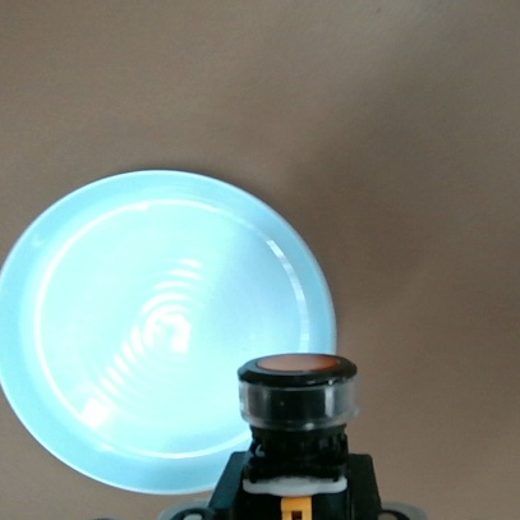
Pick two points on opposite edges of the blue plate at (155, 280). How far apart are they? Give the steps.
Physical size ~ 18.2 cm
Edges: (42, 442), (260, 202)
Apparent size = sqrt((260 - 42)**2 + (442 - 202)**2) = 324 px
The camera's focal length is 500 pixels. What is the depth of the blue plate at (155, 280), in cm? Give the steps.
Distance from the camera = focal length * physical size / apparent size = 500 * 18.2 / 324 = 28.1 cm
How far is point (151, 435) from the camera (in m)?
0.295
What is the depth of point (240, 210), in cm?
27.6
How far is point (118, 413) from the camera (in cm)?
29.0
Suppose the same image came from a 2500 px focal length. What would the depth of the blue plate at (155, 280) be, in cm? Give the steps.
Distance from the camera = focal length * physical size / apparent size = 2500 * 18.2 / 324 = 140.4 cm
